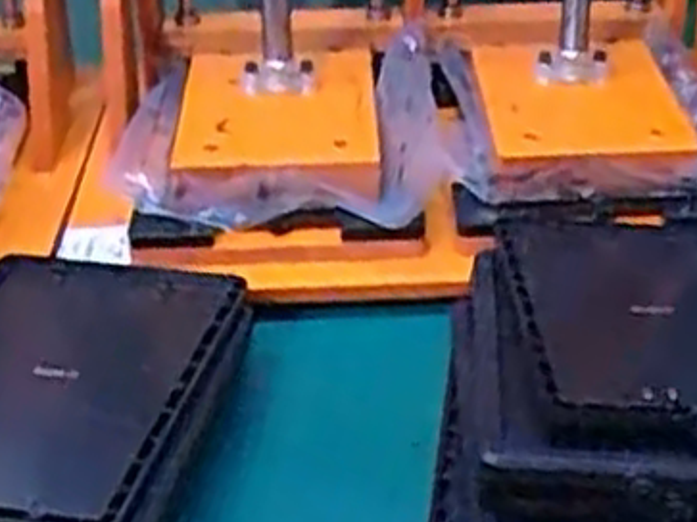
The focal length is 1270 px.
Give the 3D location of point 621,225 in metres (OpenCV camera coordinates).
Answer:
(0.136, -0.018, 0.629)

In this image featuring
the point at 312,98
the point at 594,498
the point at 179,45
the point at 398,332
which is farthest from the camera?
the point at 179,45

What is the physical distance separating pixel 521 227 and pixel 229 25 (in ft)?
0.804

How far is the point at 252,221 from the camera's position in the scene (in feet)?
2.041

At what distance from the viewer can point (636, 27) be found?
743 millimetres

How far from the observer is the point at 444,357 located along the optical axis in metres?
0.589

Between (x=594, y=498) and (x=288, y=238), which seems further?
(x=288, y=238)

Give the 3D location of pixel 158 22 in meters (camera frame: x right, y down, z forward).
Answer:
(-0.114, -0.143, 0.754)

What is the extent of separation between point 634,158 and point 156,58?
0.290 m

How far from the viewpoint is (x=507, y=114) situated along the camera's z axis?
2.188 ft

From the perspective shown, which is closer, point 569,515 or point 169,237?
point 569,515

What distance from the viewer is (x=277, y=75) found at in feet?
2.218

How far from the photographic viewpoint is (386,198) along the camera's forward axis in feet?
2.046

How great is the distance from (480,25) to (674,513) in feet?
1.245

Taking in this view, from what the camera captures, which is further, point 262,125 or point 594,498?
point 262,125

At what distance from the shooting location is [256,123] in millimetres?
683

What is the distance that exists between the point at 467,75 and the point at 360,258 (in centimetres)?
14.2

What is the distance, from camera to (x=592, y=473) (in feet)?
1.516

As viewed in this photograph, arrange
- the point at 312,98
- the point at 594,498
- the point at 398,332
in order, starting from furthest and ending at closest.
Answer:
the point at 312,98 → the point at 398,332 → the point at 594,498

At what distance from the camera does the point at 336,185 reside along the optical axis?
0.621 m

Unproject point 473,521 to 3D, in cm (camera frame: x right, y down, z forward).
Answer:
(4.6, 9.5, 47.4)

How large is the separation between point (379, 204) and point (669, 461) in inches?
8.38

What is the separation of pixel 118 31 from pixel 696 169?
328 mm
